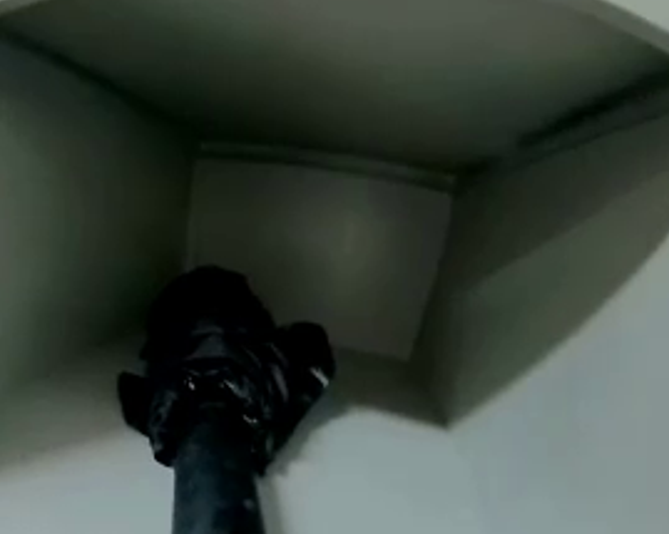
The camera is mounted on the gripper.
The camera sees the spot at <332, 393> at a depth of 30.1cm.
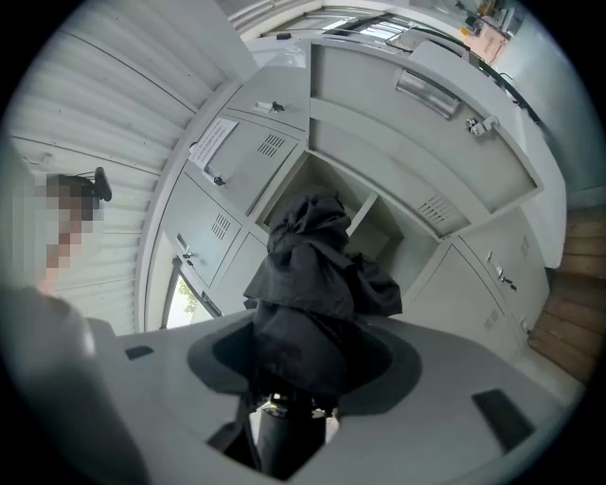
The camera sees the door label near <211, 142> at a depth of 42.1cm.
